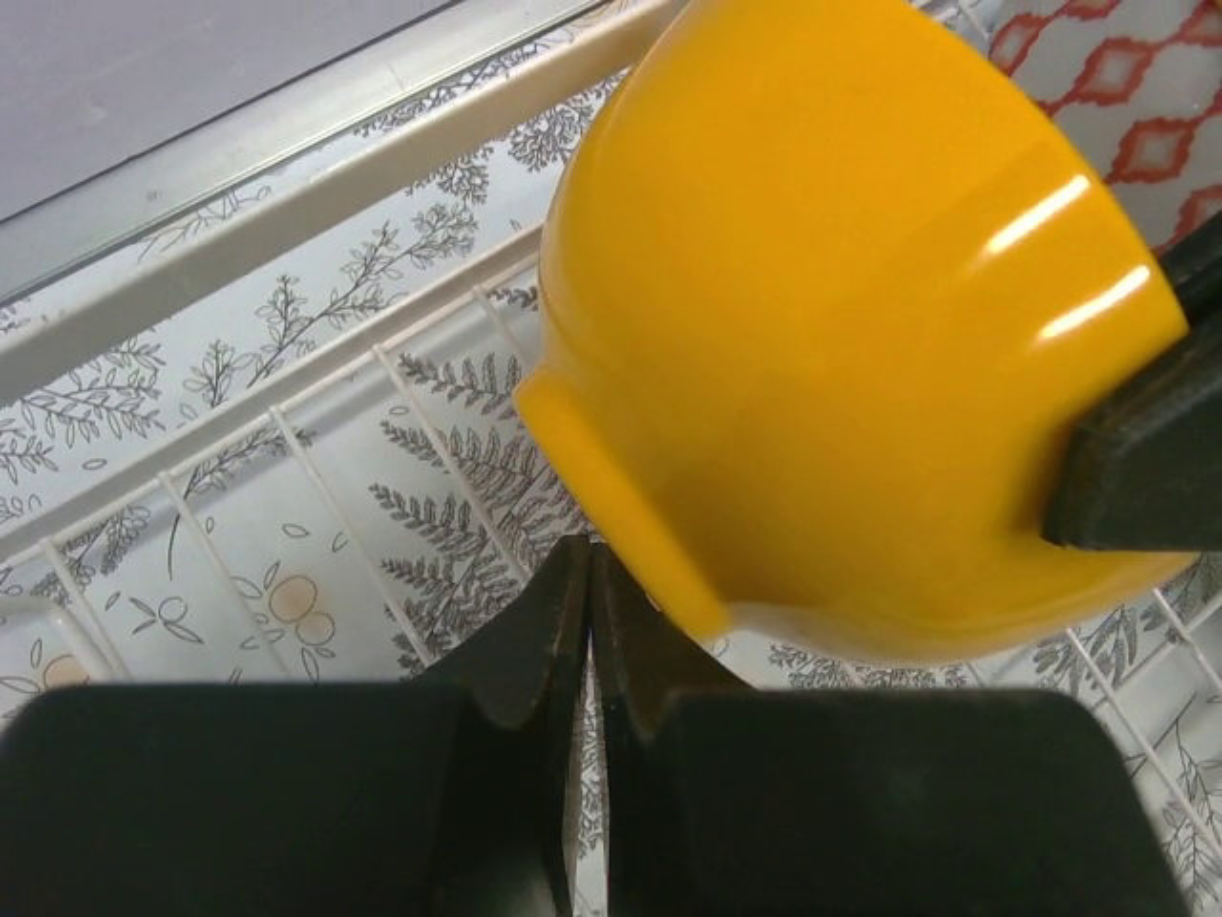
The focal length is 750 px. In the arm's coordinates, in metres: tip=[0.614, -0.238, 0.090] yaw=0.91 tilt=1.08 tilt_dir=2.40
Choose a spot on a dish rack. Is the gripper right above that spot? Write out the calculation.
Dish rack: at (256, 488)
Where the gripper would land: (589, 556)
Gap right in the image ≈ -0.082 m
Gap up in the image ≈ 0.020 m
Image right, in the arm's axes = (cos(yaw), sin(yaw)) = (cos(0.91), sin(0.91)) = (0.614, 0.790)
Image up, in the arm's axes = (-sin(yaw), cos(yaw)) = (-0.790, 0.614)
Move = gap right × image right + gap up × image up = -0.082 × (0.614, 0.790) + 0.020 × (-0.790, 0.614) = (-0.066, -0.053) m
Goal = tip + move = (0.614, -0.238) + (-0.066, -0.053) = (0.548, -0.291) m
Length of the move = √((-0.066)² + (-0.053)²) = 0.085 m
Lined up (within 0.02 m)? 0.085 ≥ 0.02, so no
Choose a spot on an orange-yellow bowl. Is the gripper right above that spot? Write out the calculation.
Orange-yellow bowl: at (846, 287)
Where the gripper would land: (589, 556)
Gap right in the image ≈ 0.013 m
Gap up in the image ≈ 0.020 m
Image right, in the arm's axes = (cos(yaw), sin(yaw)) = (cos(0.91), sin(0.91)) = (0.614, 0.790)
Image up, in the arm's axes = (-sin(yaw), cos(yaw)) = (-0.790, 0.614)
Move = gap right × image right + gap up × image up = 0.013 × (0.614, 0.790) + 0.020 × (-0.790, 0.614) = (-0.008, 0.023) m
Goal = tip + move = (0.614, -0.238) + (-0.008, 0.023) = (0.606, -0.215) m
Length of the move = √((-0.008)² + 0.023²) = 0.024 m
Lined up (within 0.02 m)? 0.024 ≥ 0.02, so no
